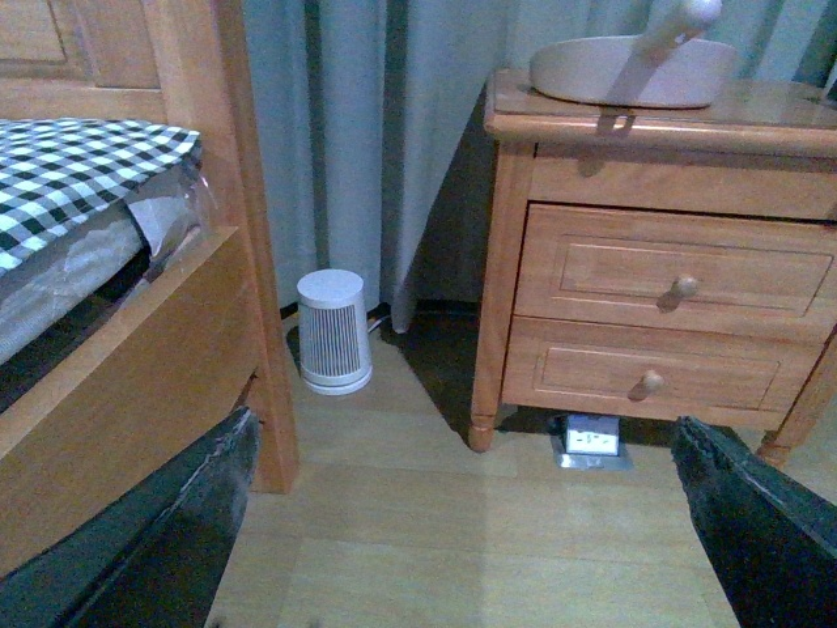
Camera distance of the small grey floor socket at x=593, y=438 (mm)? Around 809 millimeters.
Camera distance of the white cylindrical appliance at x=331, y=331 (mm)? Around 866 millimeters.
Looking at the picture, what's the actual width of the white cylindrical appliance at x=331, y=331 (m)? Around 0.118 meters.
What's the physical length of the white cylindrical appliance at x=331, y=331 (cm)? Around 21.9 centimeters.
